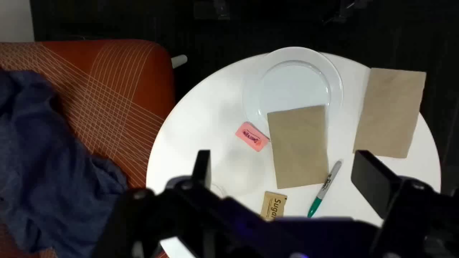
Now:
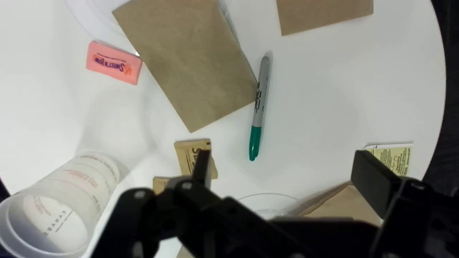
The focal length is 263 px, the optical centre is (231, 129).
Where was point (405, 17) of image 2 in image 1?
[423, 165]
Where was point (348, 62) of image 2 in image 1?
hidden
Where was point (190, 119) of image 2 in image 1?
[281, 181]
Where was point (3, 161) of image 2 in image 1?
[155, 168]
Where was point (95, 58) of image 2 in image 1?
[243, 131]
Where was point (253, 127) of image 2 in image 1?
[317, 198]
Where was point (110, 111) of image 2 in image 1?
[236, 161]
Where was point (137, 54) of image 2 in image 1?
[269, 137]
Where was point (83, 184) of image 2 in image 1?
hidden
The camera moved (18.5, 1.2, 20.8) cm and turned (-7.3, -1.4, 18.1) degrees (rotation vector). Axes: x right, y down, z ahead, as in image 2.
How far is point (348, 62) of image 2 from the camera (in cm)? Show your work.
Match in image 1: hidden, so can't triangulate
Depth by eye ~ 31.6 cm
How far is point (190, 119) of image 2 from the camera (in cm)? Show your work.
Match in image 1: (281, 181)
Lens distortion: small
Corrected for the turn = (281, 181) rotated by (7.3, 1.4, -18.1) degrees = (295, 129)
Shift in x = 295 - 190 = 105 px
Pixels from centre = 295 - 231 = 64 px
Depth = (focal length * move right - pixels from centre * move ahead) / shift = (263 * 18.5 - 64 * 20.8) / 105 = (4865.5 - 1331.2) / 105 = 3534.3 / 105 = 33.7 cm
